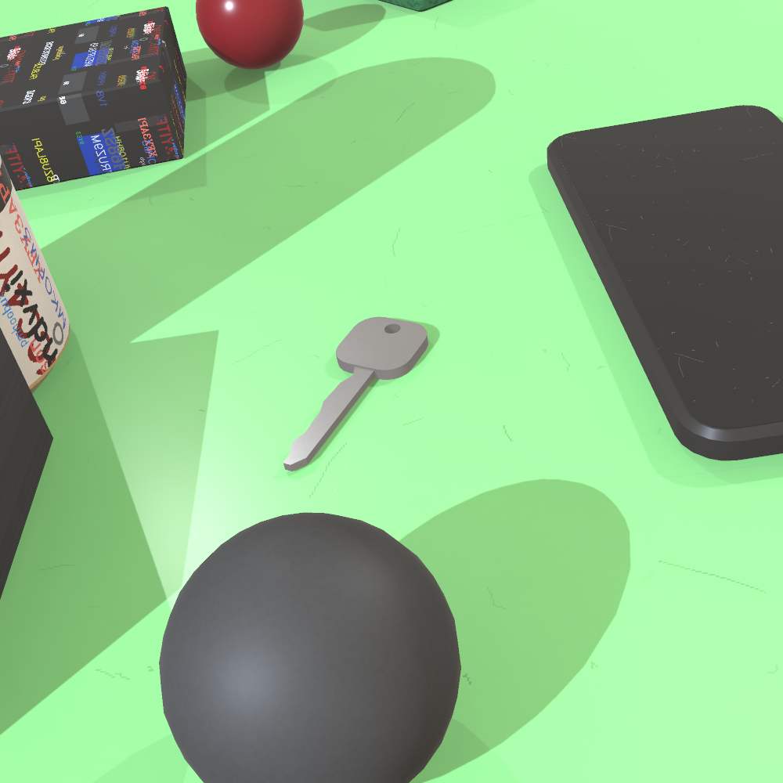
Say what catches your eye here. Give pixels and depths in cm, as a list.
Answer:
- phone (691,263): 22.7 cm
- ball (310,657): 11.8 cm

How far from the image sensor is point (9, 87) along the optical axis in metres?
0.329

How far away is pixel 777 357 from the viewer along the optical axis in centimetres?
19.6

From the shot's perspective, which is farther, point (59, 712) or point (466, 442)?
point (466, 442)

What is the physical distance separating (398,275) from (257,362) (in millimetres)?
48

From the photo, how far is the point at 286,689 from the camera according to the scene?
11.7 cm

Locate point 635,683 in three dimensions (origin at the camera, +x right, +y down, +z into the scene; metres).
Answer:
(0.039, 0.047, 0.152)

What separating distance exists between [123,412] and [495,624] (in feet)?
0.353

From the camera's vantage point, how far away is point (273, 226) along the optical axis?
0.940 ft

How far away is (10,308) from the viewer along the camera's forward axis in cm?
22.1

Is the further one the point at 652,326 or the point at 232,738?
the point at 652,326

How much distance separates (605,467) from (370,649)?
3.38 inches

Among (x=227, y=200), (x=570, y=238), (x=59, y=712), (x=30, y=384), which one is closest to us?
(x=59, y=712)

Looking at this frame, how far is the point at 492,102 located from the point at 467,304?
12.5cm

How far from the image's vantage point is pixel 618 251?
0.235 metres

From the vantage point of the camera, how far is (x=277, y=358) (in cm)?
23.4

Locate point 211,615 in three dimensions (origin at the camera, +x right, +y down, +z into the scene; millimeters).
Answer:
(-23, 29, 123)

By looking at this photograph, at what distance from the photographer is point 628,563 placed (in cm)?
17.1
